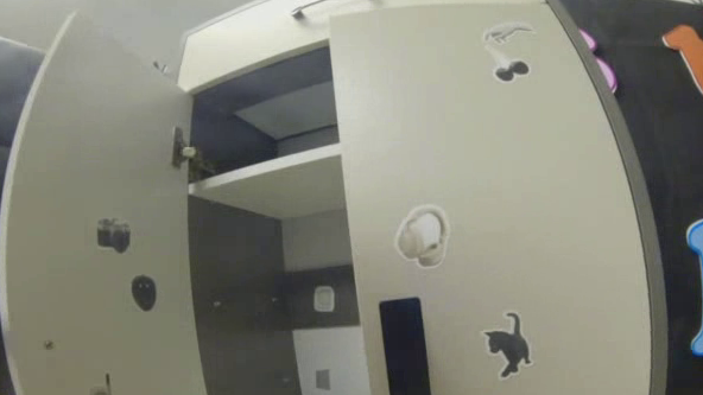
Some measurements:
1. depth of the spot at pixel (177, 216)
43.1cm
2. i need the depth for the spot at pixel (122, 367)
28.7cm
3. Tell me the distance between the camera and the spot at pixel (220, 67).
48.1cm
4. Estimate the distance from the camera to the spot at pixel (59, 351).
22.7cm
